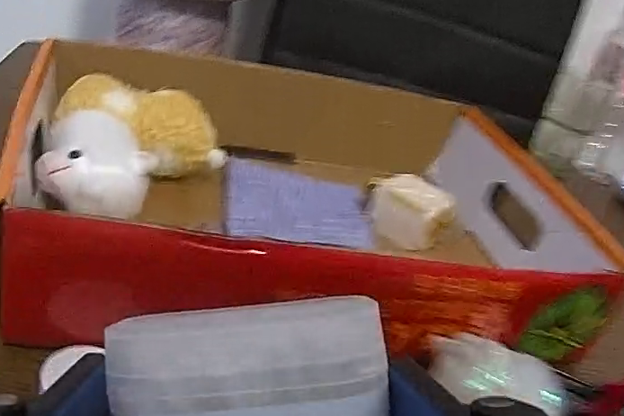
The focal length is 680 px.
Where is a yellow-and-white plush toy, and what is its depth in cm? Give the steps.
Position in the image: (173, 128)
Edges: (73, 81), (224, 163)
Size in pixels = √((224 - 73)² + (163 - 81)²) = 172 px
Physical size ≈ 10.9 cm
Distance from the camera = focal length · physical size / size in pixels = 680 · 10.9 / 172 = 43.1 cm
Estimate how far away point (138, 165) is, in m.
0.368
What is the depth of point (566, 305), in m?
0.325
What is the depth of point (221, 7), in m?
0.554
